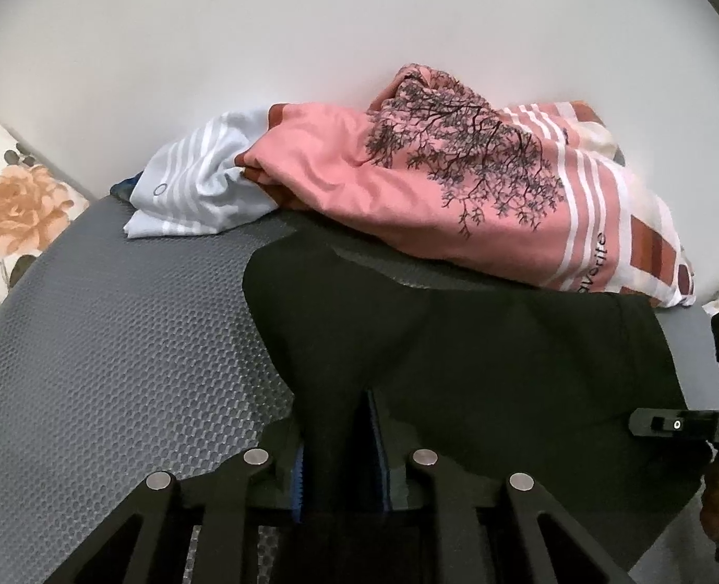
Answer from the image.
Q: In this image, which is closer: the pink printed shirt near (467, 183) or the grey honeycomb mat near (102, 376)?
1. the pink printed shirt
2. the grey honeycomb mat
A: 2.
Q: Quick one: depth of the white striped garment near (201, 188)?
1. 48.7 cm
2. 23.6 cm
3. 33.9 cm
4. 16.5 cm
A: 2.
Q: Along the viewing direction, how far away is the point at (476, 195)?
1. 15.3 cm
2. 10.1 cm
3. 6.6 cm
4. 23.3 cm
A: 4.
